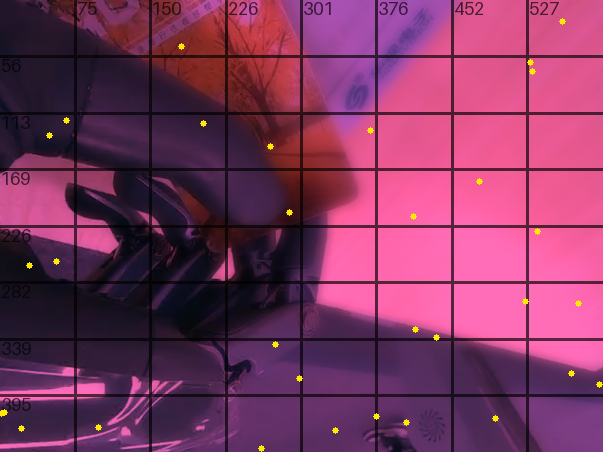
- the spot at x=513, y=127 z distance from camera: 21 centimeters
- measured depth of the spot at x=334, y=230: 22 centimeters
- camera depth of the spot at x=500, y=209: 25 centimeters
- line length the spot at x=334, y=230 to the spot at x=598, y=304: 29 centimeters
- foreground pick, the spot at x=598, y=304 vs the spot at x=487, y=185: The spot at x=487, y=185
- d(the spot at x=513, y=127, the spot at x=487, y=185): 3 centimeters
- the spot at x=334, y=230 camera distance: 22 centimeters
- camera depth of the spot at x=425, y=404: 135 centimeters
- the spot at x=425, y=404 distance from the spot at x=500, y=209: 129 centimeters
